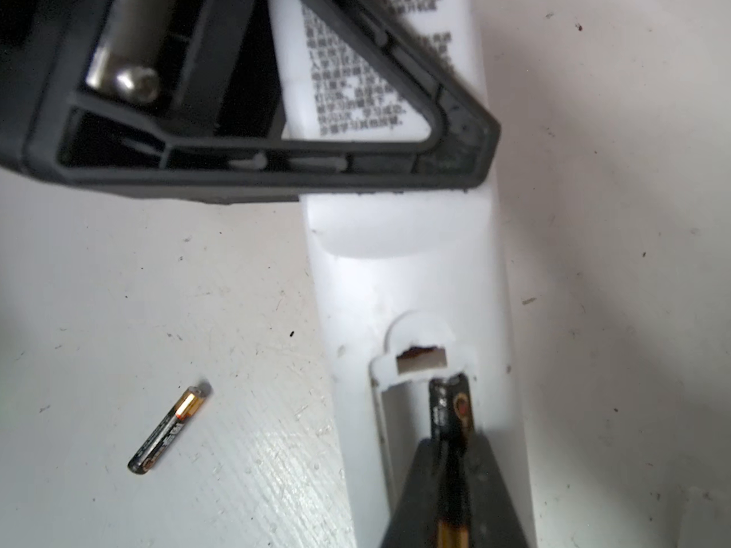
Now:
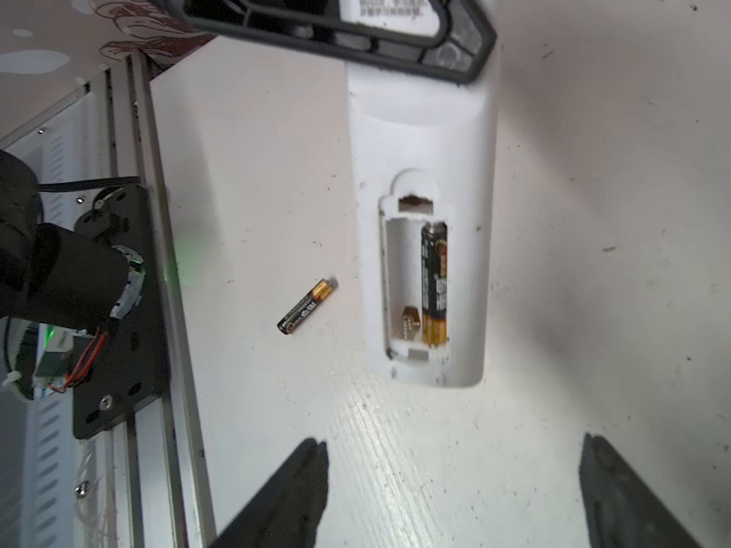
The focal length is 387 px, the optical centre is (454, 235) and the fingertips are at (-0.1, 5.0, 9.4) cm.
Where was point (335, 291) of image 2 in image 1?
[209, 400]
